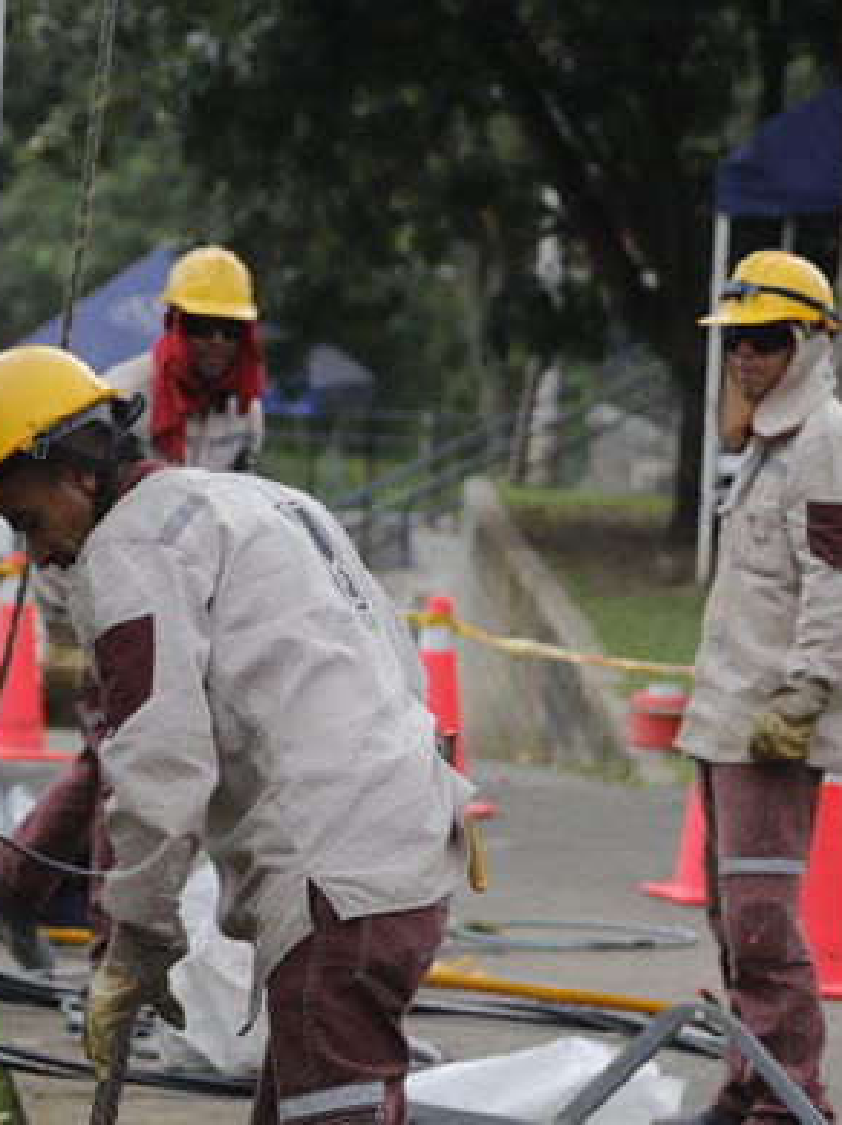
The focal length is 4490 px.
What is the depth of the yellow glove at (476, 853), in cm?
733.7
